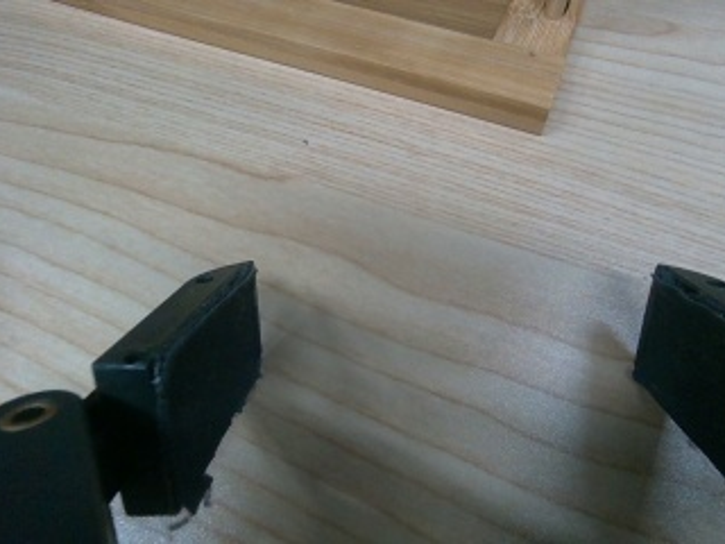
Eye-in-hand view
Point <479, 232> has a depth from the camera of 0.118 m.
Of point <211, 239> and point <664, 388>, the camera is farther from point <211, 239>.
The camera's distance to point <254, 402> is greater than its distance to point <173, 311> by 0.029 m.
